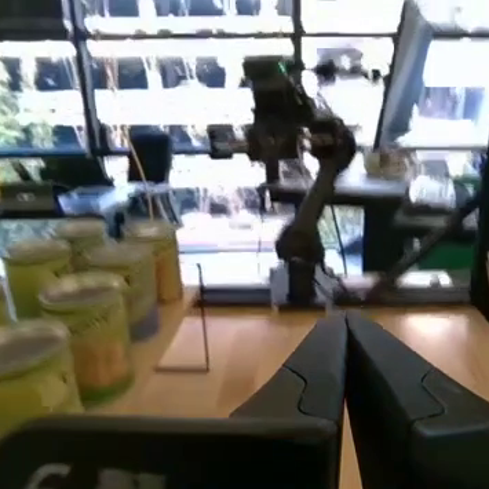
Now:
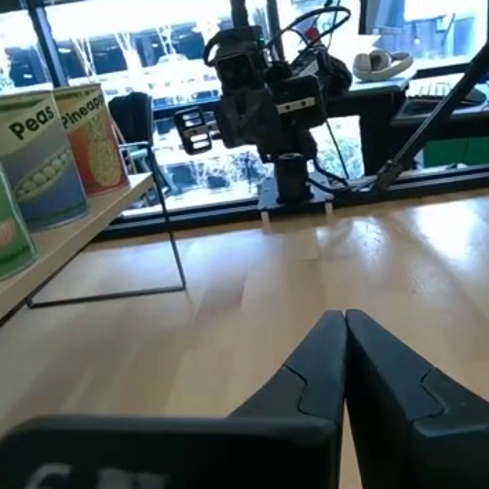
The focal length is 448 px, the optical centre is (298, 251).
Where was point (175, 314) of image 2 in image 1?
[201, 397]
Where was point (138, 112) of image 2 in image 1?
[160, 153]
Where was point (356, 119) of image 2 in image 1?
[361, 209]
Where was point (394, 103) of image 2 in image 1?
[395, 206]
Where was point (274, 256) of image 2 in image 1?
[281, 351]
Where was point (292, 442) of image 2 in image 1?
on the gripper
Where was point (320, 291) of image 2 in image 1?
hidden
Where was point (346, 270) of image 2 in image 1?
hidden
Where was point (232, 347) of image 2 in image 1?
hidden
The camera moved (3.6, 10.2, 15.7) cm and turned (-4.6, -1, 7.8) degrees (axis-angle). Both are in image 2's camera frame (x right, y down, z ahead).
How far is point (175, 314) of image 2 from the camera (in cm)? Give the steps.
In image 1: (201, 397)
Lens distortion: small
With the camera's turn undone = (201, 397) rotated by (4.6, 1, -7.8) degrees = (229, 369)
Disparity in y = 369 - 314 = 55 px
Pixels from centre = 369 - 251 = 118 px
Depth = (focal length * move down - pixels from centre * move ahead) / disparity = (448 * 10.2 - 118 * 15.7) / 55 = (4569.6 - 1852.6) / 55 = 2717 / 55 = 49.4 cm
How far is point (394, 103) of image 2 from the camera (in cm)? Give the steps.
In image 1: (395, 206)
Lens distortion: small
With the camera's turn undone = (395, 206) rotated by (4.6, 1, -7.8) degrees = (395, 156)
Disparity in y = 156 - 103 = 53 px
Pixels from centre = 156 - 251 = -95 px
Depth = (focal length * move down - pixels from centre * move ahead) / disparity = (448 * 10.2 - (-95) * 15.7) / 53 = (4569.6 - (-1491.5)) / 53 = 6061.1 / 53 = 114.4 cm
